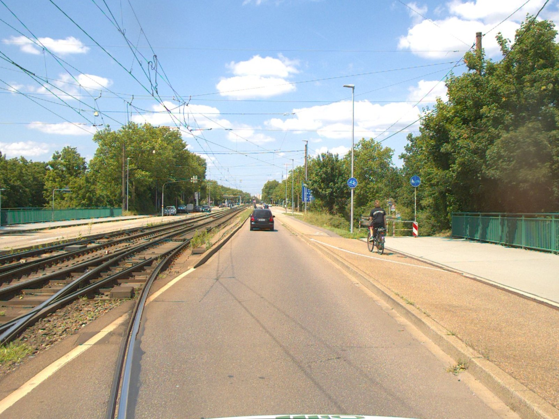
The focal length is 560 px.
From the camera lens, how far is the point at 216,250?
2118cm

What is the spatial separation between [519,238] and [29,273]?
1729cm

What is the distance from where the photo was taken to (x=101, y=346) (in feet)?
19.6

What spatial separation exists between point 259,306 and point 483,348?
3849 millimetres

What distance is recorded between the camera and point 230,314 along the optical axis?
8.17 m

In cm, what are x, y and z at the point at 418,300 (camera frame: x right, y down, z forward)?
(216, 134, 872)

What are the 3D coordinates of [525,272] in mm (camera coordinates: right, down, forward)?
(6019, 1467, 13689)

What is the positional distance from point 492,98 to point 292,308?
1816 cm

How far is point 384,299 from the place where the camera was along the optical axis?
9647 millimetres

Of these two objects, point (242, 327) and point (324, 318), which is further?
point (324, 318)

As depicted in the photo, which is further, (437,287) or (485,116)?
(485,116)

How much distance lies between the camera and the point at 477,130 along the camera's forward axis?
25.3 metres

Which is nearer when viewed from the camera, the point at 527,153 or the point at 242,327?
the point at 242,327

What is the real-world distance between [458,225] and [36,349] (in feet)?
88.5

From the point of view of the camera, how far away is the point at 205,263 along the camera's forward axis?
16115mm

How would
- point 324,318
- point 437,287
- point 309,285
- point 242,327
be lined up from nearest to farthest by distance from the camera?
1. point 242,327
2. point 324,318
3. point 437,287
4. point 309,285

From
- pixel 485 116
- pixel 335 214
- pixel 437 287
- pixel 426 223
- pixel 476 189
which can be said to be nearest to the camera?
pixel 437 287

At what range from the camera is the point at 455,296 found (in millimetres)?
9514

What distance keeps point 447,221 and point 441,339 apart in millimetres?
29161

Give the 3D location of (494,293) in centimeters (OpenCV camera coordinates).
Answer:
(390, 146, 1015)

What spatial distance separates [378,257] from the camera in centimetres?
1744

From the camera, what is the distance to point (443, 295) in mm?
9587

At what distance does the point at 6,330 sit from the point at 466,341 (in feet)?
17.9
